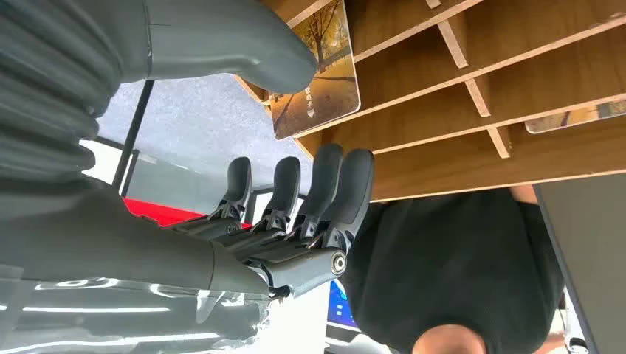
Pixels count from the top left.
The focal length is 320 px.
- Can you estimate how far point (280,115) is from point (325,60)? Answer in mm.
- around 34mm
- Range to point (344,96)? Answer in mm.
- around 120mm
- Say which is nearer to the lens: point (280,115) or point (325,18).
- point (325,18)
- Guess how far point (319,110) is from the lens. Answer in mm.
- around 129mm
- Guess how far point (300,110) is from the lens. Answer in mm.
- around 137mm
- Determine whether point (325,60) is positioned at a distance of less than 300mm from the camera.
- yep
